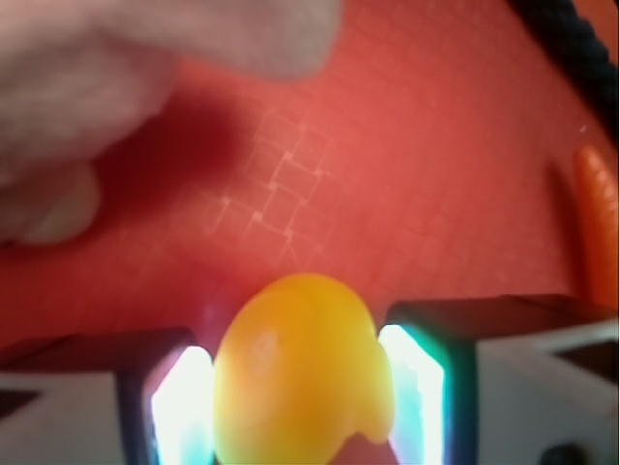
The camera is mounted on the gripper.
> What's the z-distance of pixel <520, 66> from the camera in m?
0.094 meters.
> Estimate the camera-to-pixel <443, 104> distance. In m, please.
0.086 meters.
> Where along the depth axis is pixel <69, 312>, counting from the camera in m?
0.065 meters.
